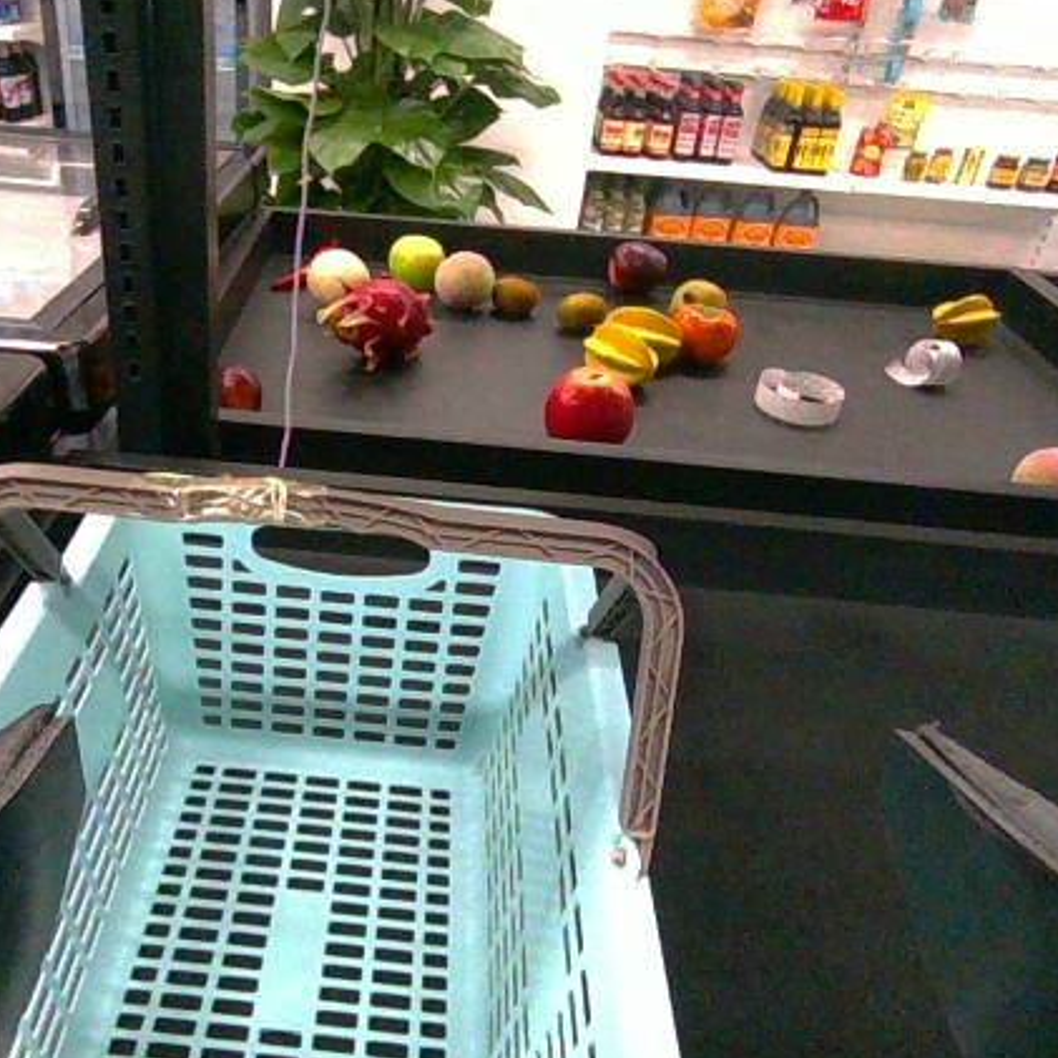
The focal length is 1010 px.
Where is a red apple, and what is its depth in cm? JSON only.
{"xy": [591, 398], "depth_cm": 108.4}
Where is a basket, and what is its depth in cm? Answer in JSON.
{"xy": [358, 893], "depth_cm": 60.3}
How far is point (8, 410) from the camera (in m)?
0.779
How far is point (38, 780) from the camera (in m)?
0.090
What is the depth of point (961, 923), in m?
0.090
